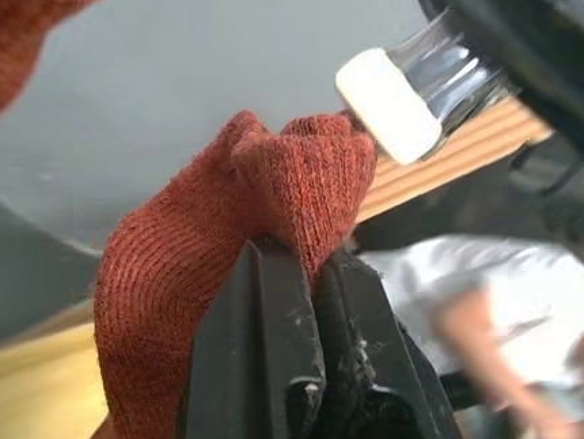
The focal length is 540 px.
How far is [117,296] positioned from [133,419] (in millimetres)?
22

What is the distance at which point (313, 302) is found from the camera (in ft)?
0.262

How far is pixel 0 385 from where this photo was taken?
0.300 meters

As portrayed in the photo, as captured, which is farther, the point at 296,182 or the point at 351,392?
the point at 296,182

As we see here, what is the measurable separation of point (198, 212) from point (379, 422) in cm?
6.3

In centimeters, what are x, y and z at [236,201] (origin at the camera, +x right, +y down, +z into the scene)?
(-1.1, -0.4, 10.7)

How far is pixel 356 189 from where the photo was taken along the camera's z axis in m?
0.092

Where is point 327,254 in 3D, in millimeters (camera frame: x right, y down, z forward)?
(6, 6, 86)

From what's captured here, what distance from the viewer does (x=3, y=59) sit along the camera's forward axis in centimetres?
16.0

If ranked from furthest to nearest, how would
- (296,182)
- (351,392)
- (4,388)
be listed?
(4,388)
(296,182)
(351,392)

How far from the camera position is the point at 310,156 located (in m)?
0.091

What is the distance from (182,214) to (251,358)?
0.179ft

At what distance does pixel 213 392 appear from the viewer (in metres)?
0.061

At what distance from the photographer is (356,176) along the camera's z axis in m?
0.092

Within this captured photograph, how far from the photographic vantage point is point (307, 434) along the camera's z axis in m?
0.062

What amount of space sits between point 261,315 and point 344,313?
0.011 meters

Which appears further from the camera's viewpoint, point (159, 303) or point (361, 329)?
point (159, 303)

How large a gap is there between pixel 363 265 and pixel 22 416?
293 mm

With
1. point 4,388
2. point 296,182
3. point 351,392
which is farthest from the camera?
point 4,388

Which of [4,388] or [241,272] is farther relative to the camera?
[4,388]

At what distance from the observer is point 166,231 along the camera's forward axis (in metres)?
0.110

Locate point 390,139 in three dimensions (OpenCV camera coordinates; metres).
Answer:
(0.019, -0.016, 0.108)

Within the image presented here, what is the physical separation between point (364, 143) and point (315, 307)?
0.032 m
